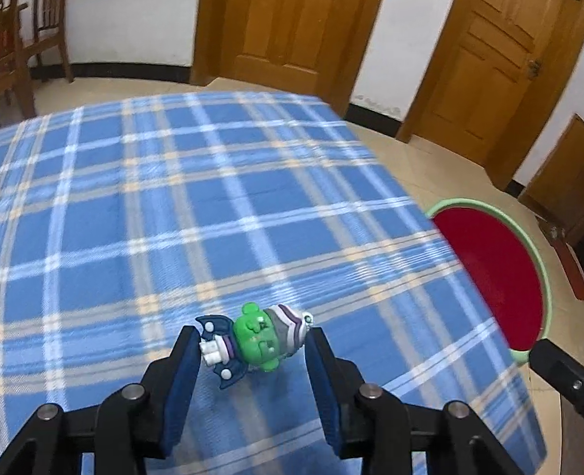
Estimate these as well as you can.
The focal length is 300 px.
Tell me how far into the scene the blue plaid tablecloth @ 162,227 sits, measured from the camera.
0.21 m.
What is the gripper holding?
It seems to be holding nothing, though its fingers are close to a small multicoloured object.
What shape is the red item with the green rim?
Round, like a circle.
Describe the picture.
A small purple, white and green object sits on a blue and white checked cloth near black gripper fingers, with a round red item with a green rim to the right.
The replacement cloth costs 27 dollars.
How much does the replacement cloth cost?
The replacement cloth costs 27 dollars.
Estimate the true distance between pixel 207,86 and the blue plaid tablecloth @ 162,227.
1.83 m.
